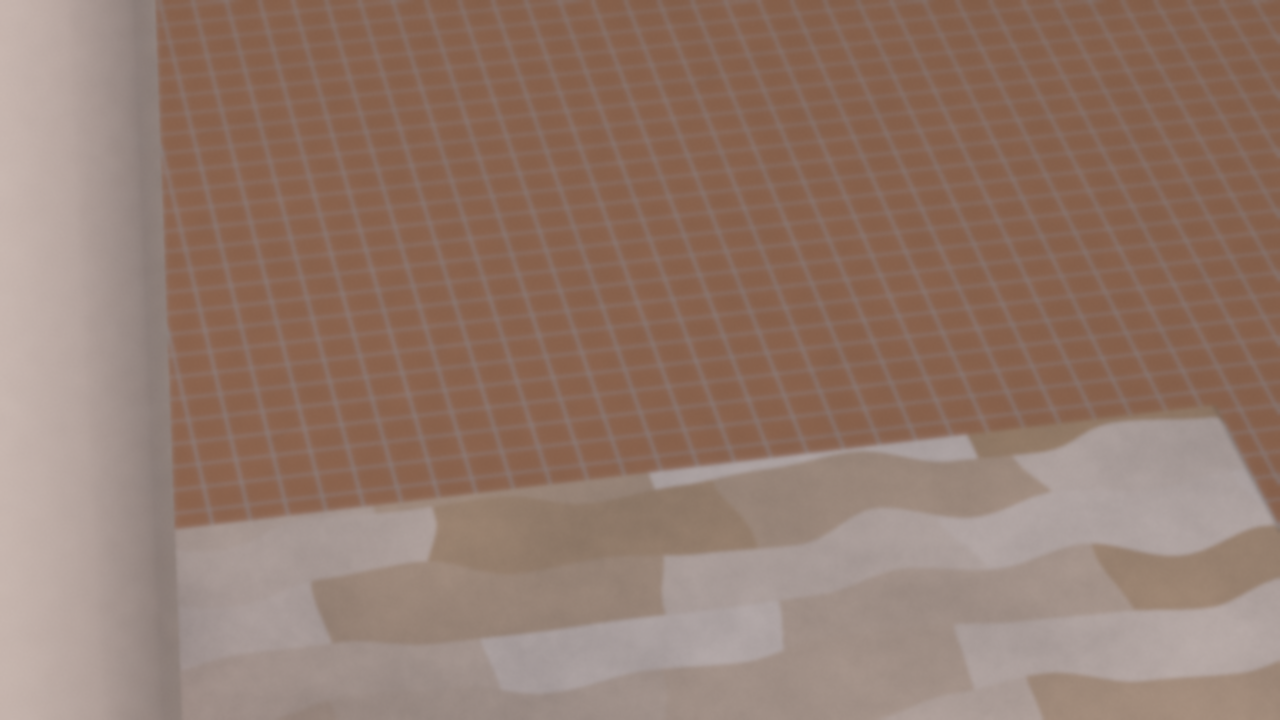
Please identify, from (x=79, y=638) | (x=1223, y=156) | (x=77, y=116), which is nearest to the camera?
(x=77, y=116)

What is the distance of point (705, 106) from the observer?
2716 mm

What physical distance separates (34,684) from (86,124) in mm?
95

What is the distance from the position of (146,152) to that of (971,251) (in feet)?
6.40

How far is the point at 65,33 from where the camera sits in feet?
2.08

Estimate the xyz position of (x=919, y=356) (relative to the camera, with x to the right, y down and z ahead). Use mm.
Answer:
(150, -2, 2519)

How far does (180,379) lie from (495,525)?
133.9 cm

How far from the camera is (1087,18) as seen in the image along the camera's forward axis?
2800 millimetres

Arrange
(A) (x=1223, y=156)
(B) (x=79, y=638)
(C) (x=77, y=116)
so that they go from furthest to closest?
1. (A) (x=1223, y=156)
2. (B) (x=79, y=638)
3. (C) (x=77, y=116)

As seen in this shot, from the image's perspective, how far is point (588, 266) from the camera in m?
2.58

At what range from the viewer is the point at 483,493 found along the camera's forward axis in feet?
3.88

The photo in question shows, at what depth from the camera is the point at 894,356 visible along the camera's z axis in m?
2.52

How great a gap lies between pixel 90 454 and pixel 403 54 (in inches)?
82.25

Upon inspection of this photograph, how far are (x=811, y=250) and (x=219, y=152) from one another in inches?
13.66

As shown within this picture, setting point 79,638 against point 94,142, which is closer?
point 94,142

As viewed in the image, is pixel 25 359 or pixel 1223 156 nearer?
pixel 25 359

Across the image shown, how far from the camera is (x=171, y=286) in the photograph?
8.407ft

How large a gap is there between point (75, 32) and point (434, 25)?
2.15m

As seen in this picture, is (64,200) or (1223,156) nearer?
(64,200)

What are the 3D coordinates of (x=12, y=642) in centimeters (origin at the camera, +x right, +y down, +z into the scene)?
(-9.2, 4.2, 68.9)

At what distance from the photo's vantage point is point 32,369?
66.3 centimetres

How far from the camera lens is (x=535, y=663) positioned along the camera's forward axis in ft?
3.70

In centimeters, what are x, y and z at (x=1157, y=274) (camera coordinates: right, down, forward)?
(28.5, -4.7, 258.5)
